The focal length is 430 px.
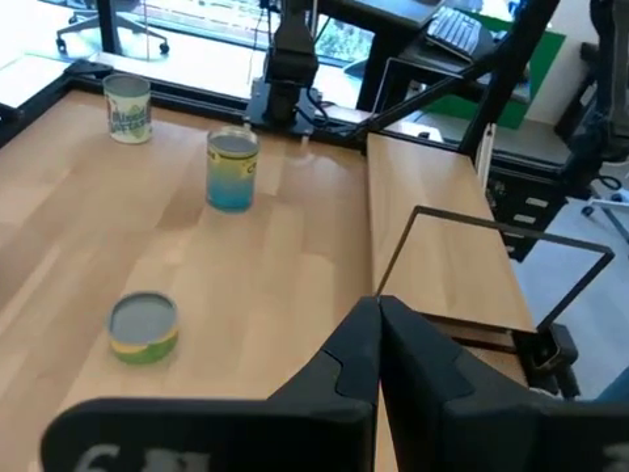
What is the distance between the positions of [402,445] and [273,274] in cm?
45.7

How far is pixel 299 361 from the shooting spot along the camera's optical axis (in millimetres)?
446

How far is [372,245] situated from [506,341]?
0.207 metres

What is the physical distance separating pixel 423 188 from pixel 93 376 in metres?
0.511

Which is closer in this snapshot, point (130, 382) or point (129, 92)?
point (130, 382)

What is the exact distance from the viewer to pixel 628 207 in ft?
8.283

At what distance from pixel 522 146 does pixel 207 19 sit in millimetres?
2545

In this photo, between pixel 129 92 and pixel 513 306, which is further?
pixel 129 92

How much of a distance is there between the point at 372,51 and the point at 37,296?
995 mm

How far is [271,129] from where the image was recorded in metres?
0.779

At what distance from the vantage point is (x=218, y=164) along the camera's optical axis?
54.9 cm

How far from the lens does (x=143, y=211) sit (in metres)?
0.568

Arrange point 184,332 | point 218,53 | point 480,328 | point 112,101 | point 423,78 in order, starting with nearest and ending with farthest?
point 184,332 → point 480,328 → point 112,101 → point 423,78 → point 218,53

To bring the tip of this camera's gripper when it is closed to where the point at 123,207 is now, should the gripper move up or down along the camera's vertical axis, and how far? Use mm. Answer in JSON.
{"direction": "up", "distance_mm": 57}

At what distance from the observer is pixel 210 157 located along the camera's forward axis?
0.552 m

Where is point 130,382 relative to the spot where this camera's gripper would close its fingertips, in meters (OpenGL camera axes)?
(-0.185, -0.115, -0.286)

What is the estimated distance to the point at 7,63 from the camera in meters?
2.455

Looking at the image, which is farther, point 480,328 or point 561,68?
point 561,68

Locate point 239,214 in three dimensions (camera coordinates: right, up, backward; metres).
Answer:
(-0.105, 0.030, -0.602)

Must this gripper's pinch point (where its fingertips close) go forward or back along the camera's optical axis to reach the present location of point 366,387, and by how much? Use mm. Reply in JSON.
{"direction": "back", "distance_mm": 48}

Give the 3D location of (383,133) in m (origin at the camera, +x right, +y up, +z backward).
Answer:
(0.130, 0.194, -0.795)

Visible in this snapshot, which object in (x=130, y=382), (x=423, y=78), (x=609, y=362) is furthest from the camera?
(x=609, y=362)

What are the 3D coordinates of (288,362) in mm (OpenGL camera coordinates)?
(-26, -132, -442)

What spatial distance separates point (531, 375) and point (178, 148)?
1.977 feet

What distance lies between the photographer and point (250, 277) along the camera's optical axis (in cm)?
52.0

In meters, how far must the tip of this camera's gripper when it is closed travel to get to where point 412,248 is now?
0.455

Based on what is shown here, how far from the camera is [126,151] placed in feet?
2.164
